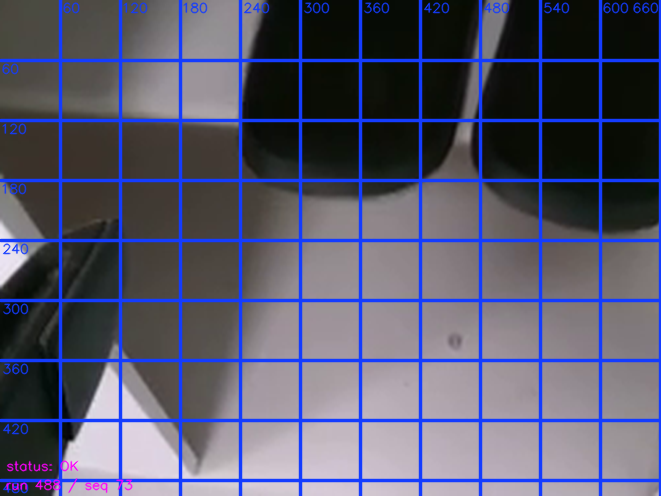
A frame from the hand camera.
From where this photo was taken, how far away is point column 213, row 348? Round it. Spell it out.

Fifty centimetres

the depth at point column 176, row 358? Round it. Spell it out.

Fifty centimetres

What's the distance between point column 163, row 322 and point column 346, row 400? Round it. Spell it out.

Twelve centimetres

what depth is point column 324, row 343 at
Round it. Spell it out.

Forty-nine centimetres

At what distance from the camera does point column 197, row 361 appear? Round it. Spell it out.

Forty-nine centimetres

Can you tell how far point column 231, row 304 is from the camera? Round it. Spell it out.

Fifty-one centimetres

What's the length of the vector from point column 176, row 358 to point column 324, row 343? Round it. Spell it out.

Nine centimetres

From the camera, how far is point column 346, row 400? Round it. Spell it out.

Forty-seven centimetres

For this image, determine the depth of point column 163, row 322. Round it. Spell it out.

Fifty-one centimetres

